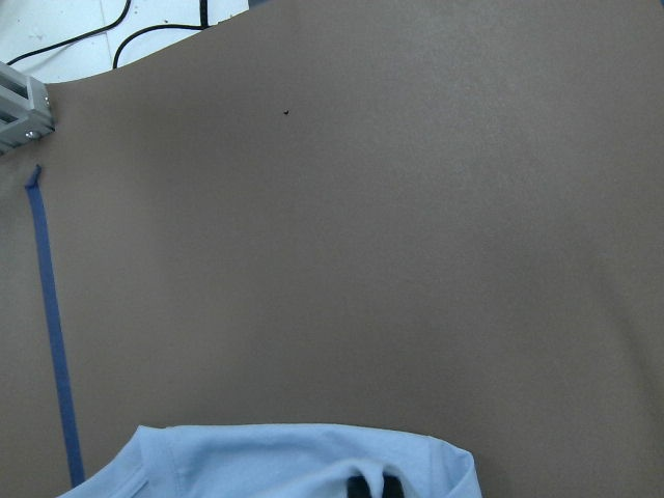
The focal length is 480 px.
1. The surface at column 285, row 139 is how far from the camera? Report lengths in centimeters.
Close to 29 cm.
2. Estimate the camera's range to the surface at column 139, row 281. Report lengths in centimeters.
About 30 cm from the camera.
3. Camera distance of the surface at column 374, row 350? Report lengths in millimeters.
About 261 mm from the camera.
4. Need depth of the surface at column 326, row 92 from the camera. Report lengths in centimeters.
29 cm.
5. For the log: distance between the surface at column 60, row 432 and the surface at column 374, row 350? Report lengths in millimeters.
roughly 203 mm
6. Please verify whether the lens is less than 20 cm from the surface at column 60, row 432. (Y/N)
N
